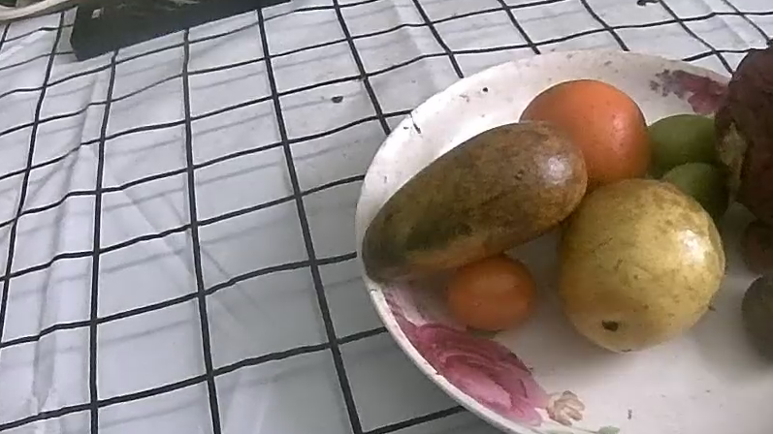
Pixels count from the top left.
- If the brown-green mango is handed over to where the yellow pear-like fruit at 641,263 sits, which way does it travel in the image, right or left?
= right
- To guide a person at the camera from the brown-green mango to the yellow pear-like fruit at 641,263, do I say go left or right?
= right
